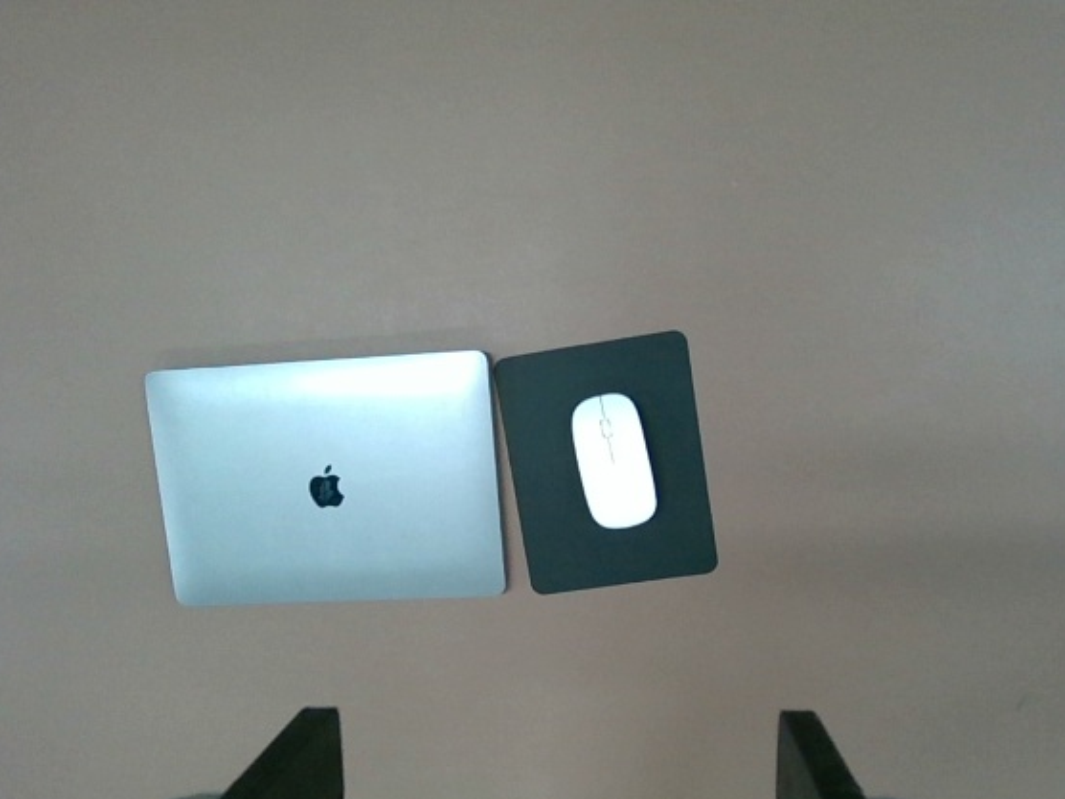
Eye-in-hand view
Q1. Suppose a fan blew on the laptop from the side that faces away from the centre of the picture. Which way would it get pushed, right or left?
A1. right

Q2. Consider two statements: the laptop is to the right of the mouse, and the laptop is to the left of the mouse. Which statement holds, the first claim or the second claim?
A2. the second claim

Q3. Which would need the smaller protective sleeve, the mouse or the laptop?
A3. the mouse

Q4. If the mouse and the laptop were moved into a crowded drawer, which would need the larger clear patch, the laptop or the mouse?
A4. the laptop

